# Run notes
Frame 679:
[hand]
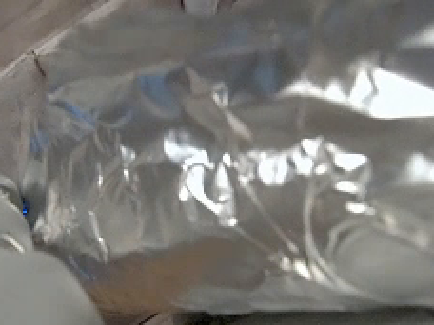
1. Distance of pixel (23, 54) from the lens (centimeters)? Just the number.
48.1
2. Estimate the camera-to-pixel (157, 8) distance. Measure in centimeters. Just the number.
50.7
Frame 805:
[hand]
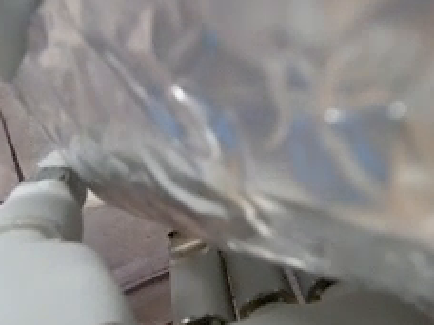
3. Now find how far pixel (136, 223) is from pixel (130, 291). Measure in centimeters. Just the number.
6.7
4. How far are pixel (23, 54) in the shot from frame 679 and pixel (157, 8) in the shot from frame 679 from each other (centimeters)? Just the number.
16.0
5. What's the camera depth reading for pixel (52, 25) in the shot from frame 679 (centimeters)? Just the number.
48.5
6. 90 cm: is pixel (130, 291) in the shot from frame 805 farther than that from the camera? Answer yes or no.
No
